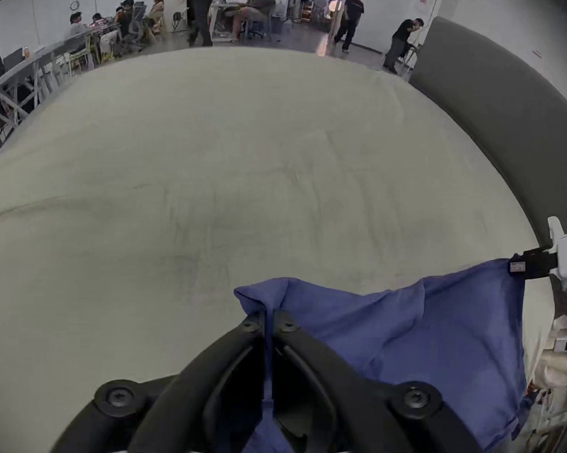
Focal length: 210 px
How much farther point 289,41 is than point 120,205 from the camera: 3149 millimeters.
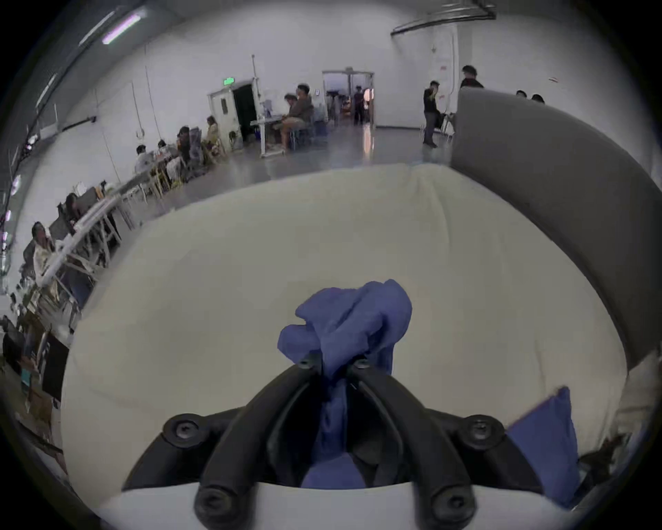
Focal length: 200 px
How much farther point 462,167 is than point 483,372 from the camera: 622 millimeters.
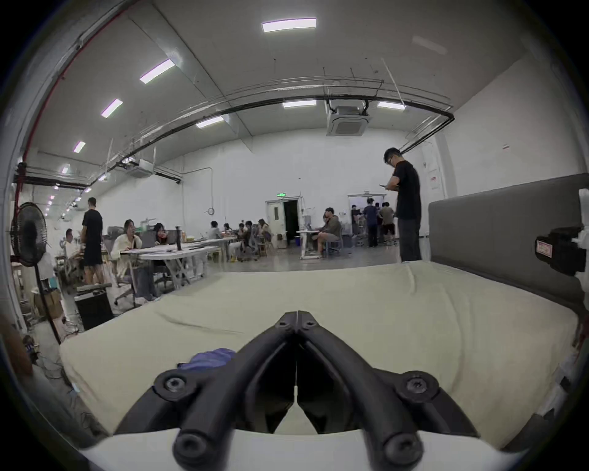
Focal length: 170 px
How much farther point 299,142 is than point 277,261 from the camera: 2404 millimeters.
